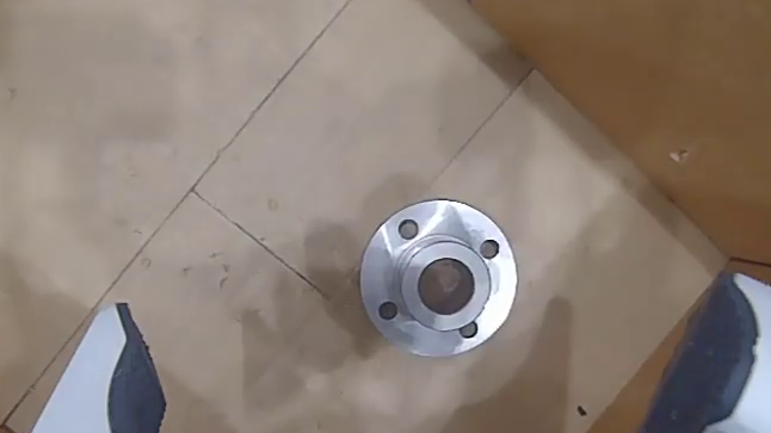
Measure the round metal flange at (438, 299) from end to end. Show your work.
True size ~ 5.6 cm
Edges: (438, 199), (438, 356)
Size in the image = 356 - 199 = 157 px
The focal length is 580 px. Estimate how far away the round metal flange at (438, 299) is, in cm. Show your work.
Distance from the camera = focal length * true size / size in the image = 580 * 5.6 / 157 = 20.7 cm
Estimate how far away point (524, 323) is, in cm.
22.0
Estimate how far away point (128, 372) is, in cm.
10.3
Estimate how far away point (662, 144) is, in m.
0.184
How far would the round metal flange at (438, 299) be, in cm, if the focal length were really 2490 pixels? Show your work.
Distance from the camera = focal length * true size / size in the image = 2490 * 5.6 / 157 = 88.8 cm
